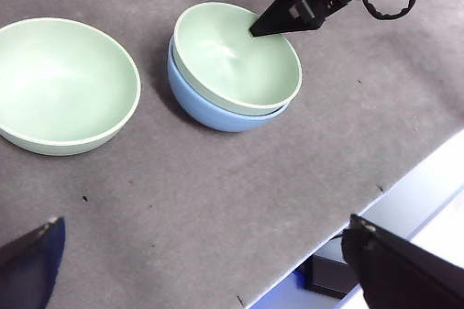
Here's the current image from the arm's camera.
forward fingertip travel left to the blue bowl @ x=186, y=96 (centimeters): 27.3
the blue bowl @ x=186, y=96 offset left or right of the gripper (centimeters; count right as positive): -1.9
